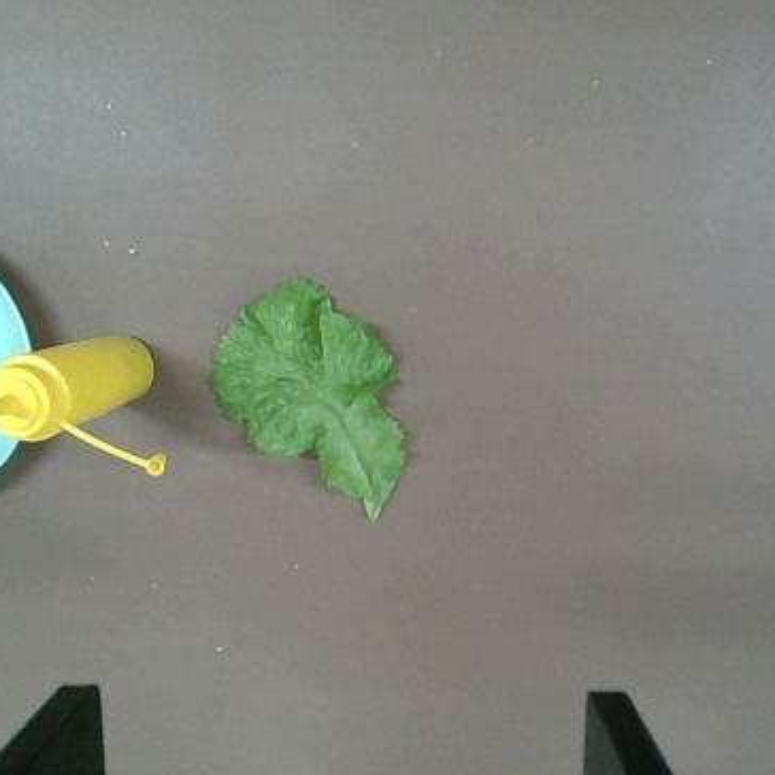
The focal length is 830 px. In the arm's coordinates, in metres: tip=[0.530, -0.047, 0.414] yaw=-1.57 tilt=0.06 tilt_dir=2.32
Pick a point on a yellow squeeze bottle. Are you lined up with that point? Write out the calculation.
Yellow squeeze bottle: at (75, 384)
Going straight down, the gripper lands at: (411, 402)
Offset right in the image ~ -0.186 m
Offset up in the image ~ 0.029 m
Image right, in the arm's axes = (cos(yaw), sin(yaw)) = (cos(-1.57), sin(-1.57)) = (0.001, -1.000)
Image up, in the arm's axes = (-sin(yaw), cos(yaw)) = (1.000, 0.001)
Move = offset right * image right + offset up * image up = -0.186 * (0.001, -1.000) + 0.029 * (1.000, 0.001) = (0.029, 0.186) m
New position = tip + move = (0.530, -0.047) + (0.029, 0.186) = (0.559, 0.139) m
Distance to move = sqrt(0.029**2 + 0.186**2) = 0.188 m
Lined up (within 0.02 m)? 0.188 >= 0.02, so no
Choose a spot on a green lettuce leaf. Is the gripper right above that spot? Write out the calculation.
Green lettuce leaf: at (311, 397)
Going straight down, the gripper lands at: (411, 402)
Offset right in the image ~ -0.068 m
Offset up in the image ~ 0.006 m
Image right, in the arm's axes = (cos(yaw), sin(yaw)) = (cos(-1.57), sin(-1.57)) = (0.001, -1.000)
Image up, in the arm's axes = (-sin(yaw), cos(yaw)) = (1.000, 0.001)
Move = offset right * image right + offset up * image up = -0.068 * (0.001, -1.000) + 0.006 * (1.000, 0.001) = (0.006, 0.068) m
New position = tip + move = (0.530, -0.047) + (0.006, 0.068) = (0.536, 0.021) m
Distance to move = sqrt(0.006**2 + 0.068**2) = 0.068 m
Lined up (within 0.02 m)? 0.068 >= 0.02, so no
